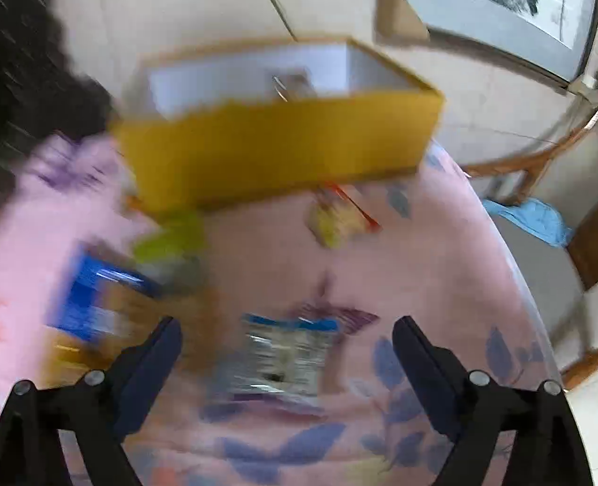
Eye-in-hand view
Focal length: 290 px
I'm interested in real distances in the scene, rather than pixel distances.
Euclidean distance point 340,124 to point 370,257 ... 5.0 inches
depth at the blue packet located at 94,302 ... 7.4 inches
nearest pick (point 396,363, the pink floral cloth located at 419,269) ... Point 396,363
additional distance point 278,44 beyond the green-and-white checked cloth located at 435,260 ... Not in frame
distance from point 304,232 to the yellow box located at 278,152 ... 3.3 inches
deeper object, point 159,194 vs point 201,113 ... Point 159,194
